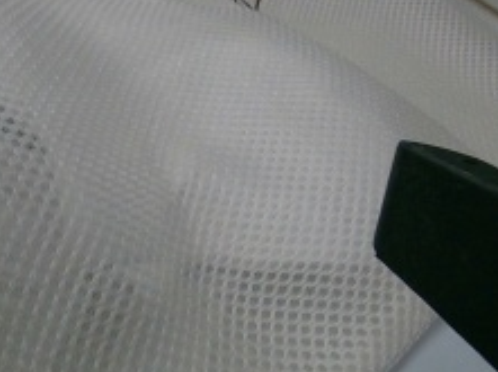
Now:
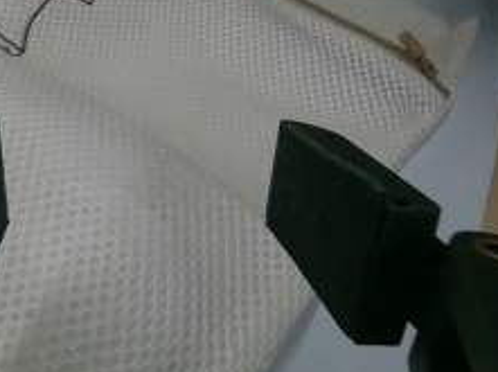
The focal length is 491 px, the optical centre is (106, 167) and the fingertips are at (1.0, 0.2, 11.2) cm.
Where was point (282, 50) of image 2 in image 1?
[486, 56]
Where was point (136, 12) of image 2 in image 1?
[352, 1]
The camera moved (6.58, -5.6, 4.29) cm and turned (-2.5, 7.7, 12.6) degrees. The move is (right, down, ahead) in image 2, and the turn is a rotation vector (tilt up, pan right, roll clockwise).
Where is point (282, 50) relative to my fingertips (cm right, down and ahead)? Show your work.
Match in image 1: (486, 56)
Lens distortion: small
Without the rotation = (486, 56) rotated by (2.5, -7.7, -12.6) degrees = (363, -24)
Parallax in x = 363 - 282 = 81 px
Pixels from centre = 363 - 106 = 257 px
Depth = (focal length * move right - pixels from centre * move ahead) / parallax = (491 * 6.58 - 257 * 4.29) / 81 = (3230.78 - 1102.53) / 81 = 2128.25 / 81 = 26.3 cm
Right of the camera = (x - centre x) * depth / focal length = (282 - 106) * 26.3 / 491 = 9.4 cm
Down from the camera = (y - centre y) * depth / focal length = (50 - 167) * 26.3 / 491 = -6.3 cm
From the fingertips = (right, down, depth) - fingertips = (9.4, -6.3, 26.3) - (1.0, 0.2, 11.2) = (8.4, -6.5, 15.1) cm
Between the fingers? no
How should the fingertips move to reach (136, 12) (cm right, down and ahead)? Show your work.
Match in image 1: (352, 1)
Lens distortion: small
Without the rotation = (352, 1) rotated by (2.5, -7.7, -12.6) degrees = (236, -55)
Parallax in x = 236 - 136 = 100 px
Pixels from centre = 236 - 106 = 130 px
Depth = (focal length * move right - pixels from centre * move ahead) / parallax = (491 * 6.58 - 130 * 4.29) / 100 = (3230.78 - 557.7) / 100 = 2673.08 / 100 = 26.7 cm
Right of the camera = (x - centre x) * depth / focal length = (136 - 106) * 26.7 / 491 = 1.6 cm
Down from the camera = (y - centre y) * depth / focal length = (12 - 167) * 26.7 / 491 = -8.4 cm
From the fingertips = (right, down, depth) - fingertips = (1.6, -8.4, 26.7) - (1.0, 0.2, 11.2) = (0.6, -8.6, 15.5) cm
Between the fingers? no
